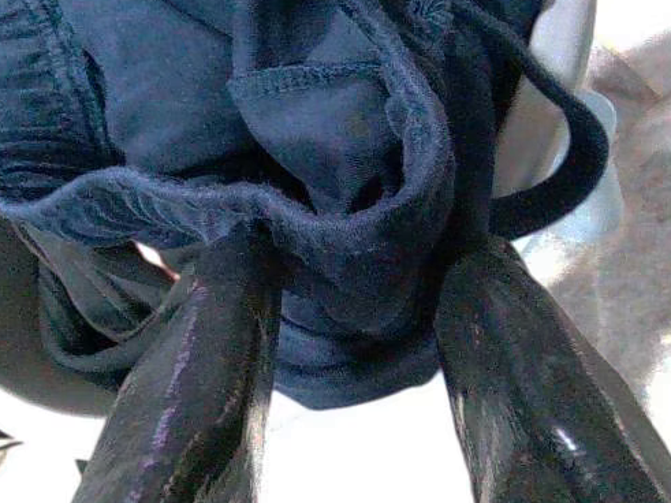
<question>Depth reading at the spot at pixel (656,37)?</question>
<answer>Approximately 660 millimetres</answer>
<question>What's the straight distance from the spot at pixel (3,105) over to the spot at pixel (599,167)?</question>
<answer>Approximately 180 millimetres</answer>
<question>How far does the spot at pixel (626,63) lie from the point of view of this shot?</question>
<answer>Approximately 667 millimetres</answer>
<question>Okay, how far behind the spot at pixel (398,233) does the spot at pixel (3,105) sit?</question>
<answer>Approximately 100 millimetres</answer>
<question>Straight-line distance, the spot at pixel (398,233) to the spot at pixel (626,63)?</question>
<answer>Approximately 718 millimetres</answer>
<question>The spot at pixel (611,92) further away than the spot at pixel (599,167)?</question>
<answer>Yes</answer>
